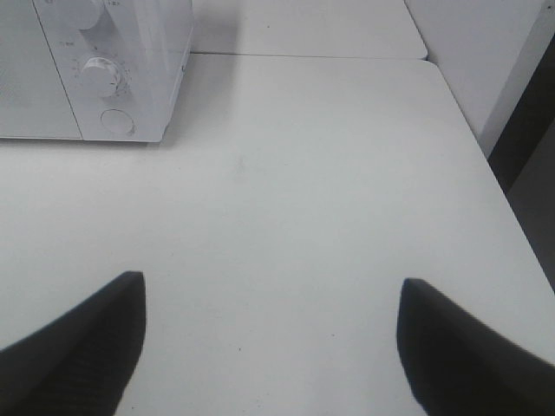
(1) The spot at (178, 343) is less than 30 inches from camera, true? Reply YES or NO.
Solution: YES
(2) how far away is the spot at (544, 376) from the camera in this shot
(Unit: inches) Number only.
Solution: 3.1
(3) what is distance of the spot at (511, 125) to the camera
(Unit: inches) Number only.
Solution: 22.3
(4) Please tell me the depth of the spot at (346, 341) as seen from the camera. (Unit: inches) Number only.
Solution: 14.5
